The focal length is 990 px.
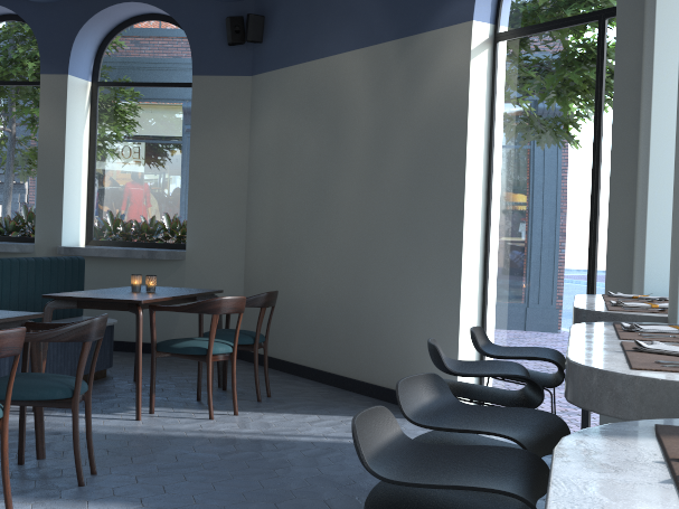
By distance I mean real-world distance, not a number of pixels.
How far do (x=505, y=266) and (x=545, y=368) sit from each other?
754 mm

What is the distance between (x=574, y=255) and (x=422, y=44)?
2.02 m

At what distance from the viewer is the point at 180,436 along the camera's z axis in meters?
5.86

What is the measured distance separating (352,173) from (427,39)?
1.31 m

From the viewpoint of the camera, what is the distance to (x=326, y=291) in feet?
26.7

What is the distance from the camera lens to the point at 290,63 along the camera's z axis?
875 cm

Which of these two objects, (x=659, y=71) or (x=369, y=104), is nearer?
(x=659, y=71)

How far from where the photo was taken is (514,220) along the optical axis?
648cm

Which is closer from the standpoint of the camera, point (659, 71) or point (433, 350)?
point (433, 350)

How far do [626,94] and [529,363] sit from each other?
6.13ft

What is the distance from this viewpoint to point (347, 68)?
792 cm

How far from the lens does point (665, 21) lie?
14.3 ft

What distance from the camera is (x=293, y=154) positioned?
866 cm

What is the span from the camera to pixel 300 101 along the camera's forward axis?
8580mm

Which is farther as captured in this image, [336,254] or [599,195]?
[336,254]

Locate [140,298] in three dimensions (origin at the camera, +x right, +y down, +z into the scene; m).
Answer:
(-1.29, 0.28, 6.50)

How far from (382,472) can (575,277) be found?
4248mm

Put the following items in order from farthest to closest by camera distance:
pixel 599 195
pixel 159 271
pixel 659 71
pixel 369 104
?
pixel 159 271
pixel 369 104
pixel 599 195
pixel 659 71

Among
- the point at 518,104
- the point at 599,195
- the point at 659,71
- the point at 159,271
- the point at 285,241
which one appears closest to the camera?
the point at 659,71

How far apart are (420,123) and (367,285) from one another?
52.8 inches

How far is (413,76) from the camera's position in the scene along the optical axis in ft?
23.4

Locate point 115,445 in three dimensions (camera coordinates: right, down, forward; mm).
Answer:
(-1236, 1059, 5568)

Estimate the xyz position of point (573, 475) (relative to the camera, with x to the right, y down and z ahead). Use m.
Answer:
(0.22, 0.21, 0.93)
